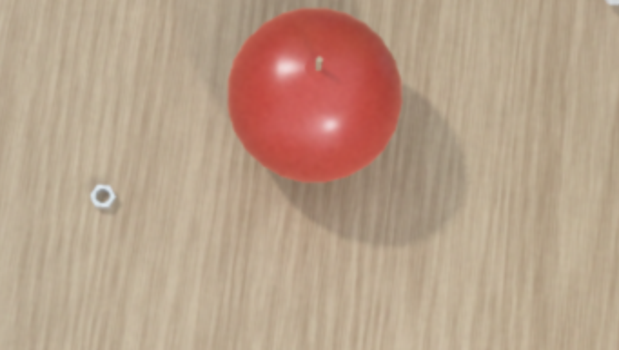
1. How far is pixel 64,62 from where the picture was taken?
~85.6 cm
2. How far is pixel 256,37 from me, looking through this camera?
~80.4 cm
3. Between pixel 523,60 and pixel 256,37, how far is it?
~13.6 cm
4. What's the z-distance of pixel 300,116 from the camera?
~78.5 cm
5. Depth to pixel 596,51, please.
~86.9 cm
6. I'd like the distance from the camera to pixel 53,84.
~85.3 cm
